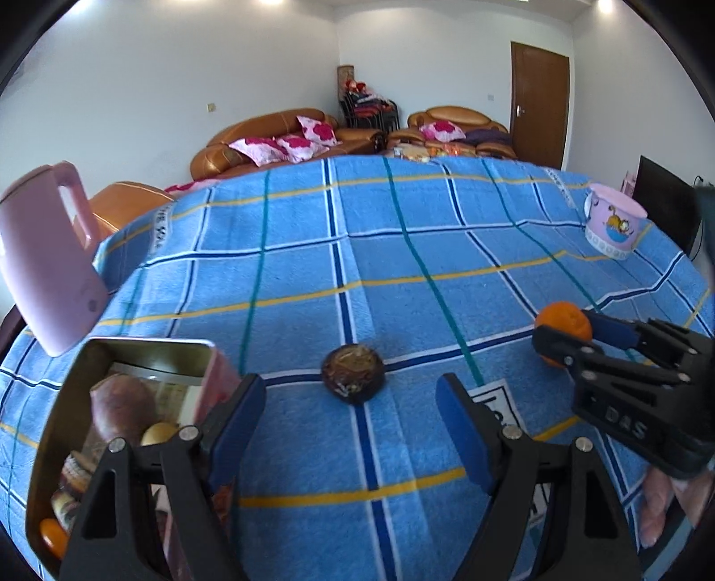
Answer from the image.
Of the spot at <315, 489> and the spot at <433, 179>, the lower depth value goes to the spot at <315, 489>.
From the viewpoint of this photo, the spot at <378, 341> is 18.4 cm away.
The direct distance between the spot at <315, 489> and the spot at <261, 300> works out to 15.9 cm.
